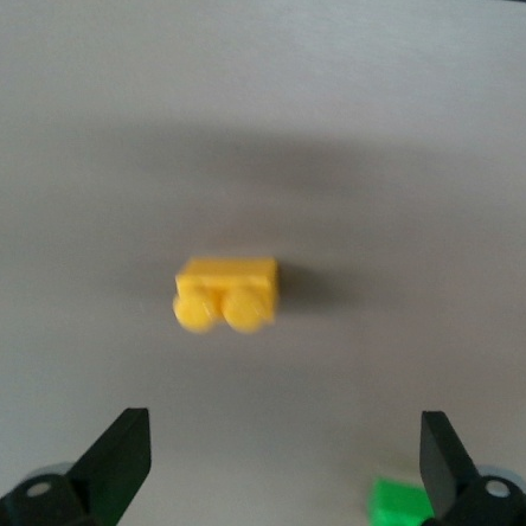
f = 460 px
1. In pixel coordinates, is x of the yellow block at (235, 292) minus x of the green brick at (398, 502) negative or positive?
negative
2. If the right half of the photo were blacked out, could you still see the green brick at (398, 502)?
no
